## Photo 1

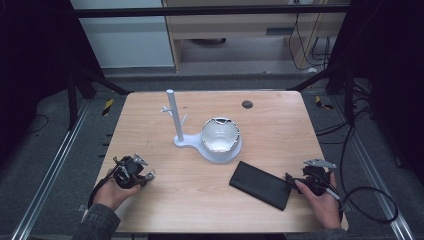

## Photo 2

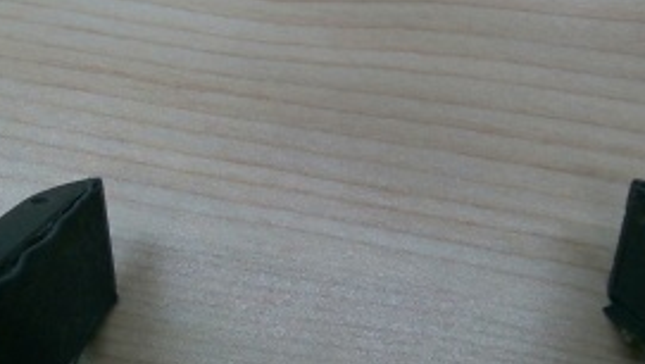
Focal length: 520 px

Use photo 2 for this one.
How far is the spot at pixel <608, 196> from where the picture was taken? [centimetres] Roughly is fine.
around 10 centimetres
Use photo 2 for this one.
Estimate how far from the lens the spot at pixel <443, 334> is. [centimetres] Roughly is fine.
around 9 centimetres
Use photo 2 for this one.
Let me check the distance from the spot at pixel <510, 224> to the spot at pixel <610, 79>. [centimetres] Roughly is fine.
around 4 centimetres
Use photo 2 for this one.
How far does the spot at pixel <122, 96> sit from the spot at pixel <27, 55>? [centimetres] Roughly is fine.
around 3 centimetres
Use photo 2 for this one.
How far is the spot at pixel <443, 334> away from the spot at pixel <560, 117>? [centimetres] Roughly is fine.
around 5 centimetres
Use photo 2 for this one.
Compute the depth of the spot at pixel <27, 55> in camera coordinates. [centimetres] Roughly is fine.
around 12 centimetres
